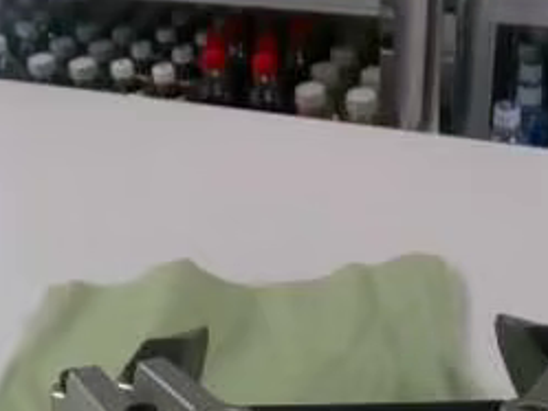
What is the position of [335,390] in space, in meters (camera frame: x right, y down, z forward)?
(0.021, 0.063, 0.249)

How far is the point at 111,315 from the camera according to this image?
28.6cm

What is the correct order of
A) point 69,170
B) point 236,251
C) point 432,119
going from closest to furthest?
point 236,251, point 69,170, point 432,119

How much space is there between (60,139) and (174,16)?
0.802 meters

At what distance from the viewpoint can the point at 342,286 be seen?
0.947ft

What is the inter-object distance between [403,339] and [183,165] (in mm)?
165

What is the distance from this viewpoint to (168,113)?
43.1 centimetres

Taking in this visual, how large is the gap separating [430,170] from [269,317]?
0.398 ft

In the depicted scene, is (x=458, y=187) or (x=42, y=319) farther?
(x=458, y=187)

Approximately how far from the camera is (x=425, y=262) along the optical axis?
0.968 ft

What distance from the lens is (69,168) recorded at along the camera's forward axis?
389 millimetres

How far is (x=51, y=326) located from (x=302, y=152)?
154 mm

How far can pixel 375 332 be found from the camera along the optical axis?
0.872 ft

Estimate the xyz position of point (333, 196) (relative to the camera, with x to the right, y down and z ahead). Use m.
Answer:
(0.029, -0.004, 0.342)

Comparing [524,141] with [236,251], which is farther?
[524,141]

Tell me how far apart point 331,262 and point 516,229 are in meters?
0.082

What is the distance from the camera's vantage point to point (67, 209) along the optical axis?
0.358 m

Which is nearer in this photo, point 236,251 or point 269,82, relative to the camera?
point 236,251

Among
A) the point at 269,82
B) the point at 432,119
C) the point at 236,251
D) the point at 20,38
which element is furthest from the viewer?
the point at 20,38

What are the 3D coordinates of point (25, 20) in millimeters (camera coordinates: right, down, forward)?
(-408, -307, 1236)

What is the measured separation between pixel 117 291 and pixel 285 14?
81.4 centimetres

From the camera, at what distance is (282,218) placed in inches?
13.07

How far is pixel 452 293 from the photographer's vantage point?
280mm
